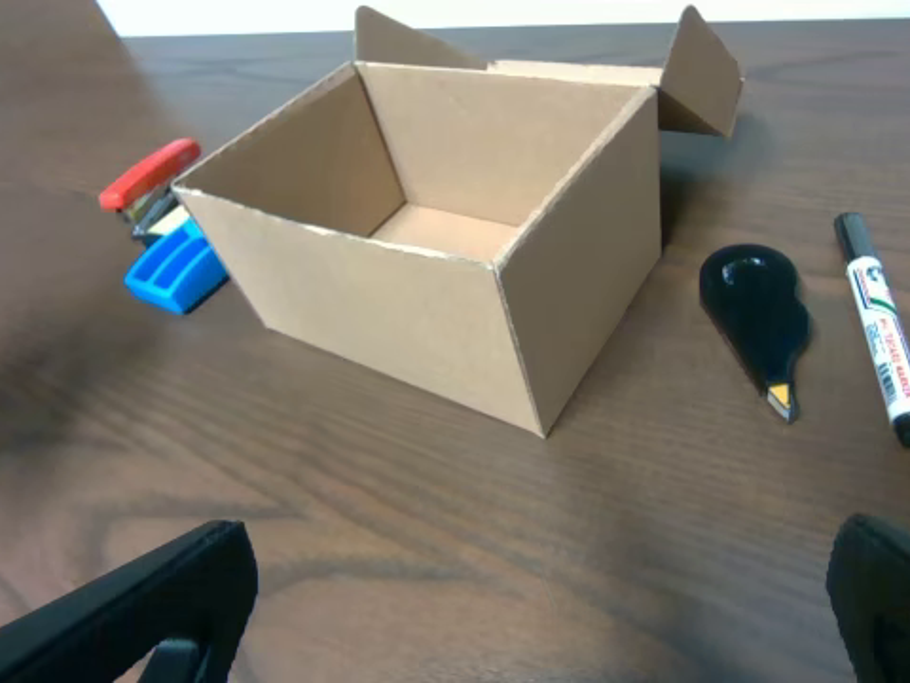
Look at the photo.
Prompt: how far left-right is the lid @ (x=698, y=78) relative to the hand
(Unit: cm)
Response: Estimate: 7.8 cm right.

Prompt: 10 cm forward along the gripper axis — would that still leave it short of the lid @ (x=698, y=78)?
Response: Yes

